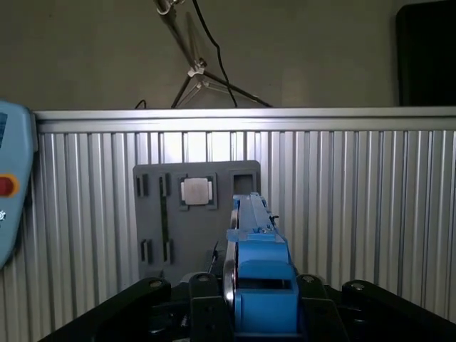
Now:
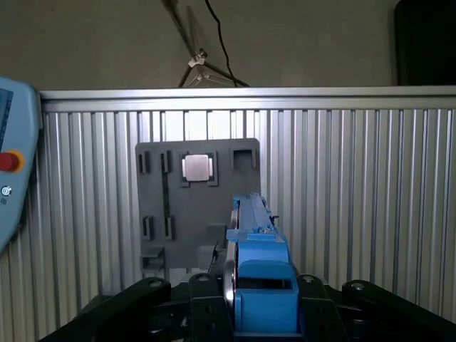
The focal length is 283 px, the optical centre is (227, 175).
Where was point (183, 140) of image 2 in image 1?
[182, 162]
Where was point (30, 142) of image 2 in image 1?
[25, 165]
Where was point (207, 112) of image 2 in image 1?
[207, 134]
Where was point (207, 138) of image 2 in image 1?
[207, 160]
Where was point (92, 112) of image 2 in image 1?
[88, 133]
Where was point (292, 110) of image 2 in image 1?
[294, 131]
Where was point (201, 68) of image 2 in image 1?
[200, 77]
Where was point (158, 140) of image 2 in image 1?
[156, 162]
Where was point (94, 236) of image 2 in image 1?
[91, 260]
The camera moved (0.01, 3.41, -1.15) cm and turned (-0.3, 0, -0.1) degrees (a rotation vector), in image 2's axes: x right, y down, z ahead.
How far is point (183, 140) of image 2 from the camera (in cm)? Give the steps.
Match in image 1: (182, 162)
Lens distortion: small
Corrected for the turn = (182, 162) rotated by (0.3, 0, 0.1) degrees = (182, 160)
Disparity in y = 160 - 140 = 20 px
Pixels from centre = 160 - 175 = -15 px
Depth = (focal length * move down - pixels from centre * move ahead) / disparity = (283 * 3.41 - (-15) * (-1.15)) / 20 = (965.03 - 17.25) / 20 = 947.78 / 20 = 47.4 cm
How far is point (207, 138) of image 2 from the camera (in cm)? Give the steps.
Match in image 1: (207, 160)
Lens distortion: small
Corrected for the turn = (207, 160) rotated by (0.3, 0, 0.1) degrees = (207, 158)
Disparity in y = 158 - 138 = 20 px
Pixels from centre = 158 - 175 = -17 px
Depth = (focal length * move down - pixels from centre * move ahead) / disparity = (283 * 3.41 - (-17) * (-1.15)) / 20 = (965.03 - 19.55) / 20 = 945.48 / 20 = 47.3 cm
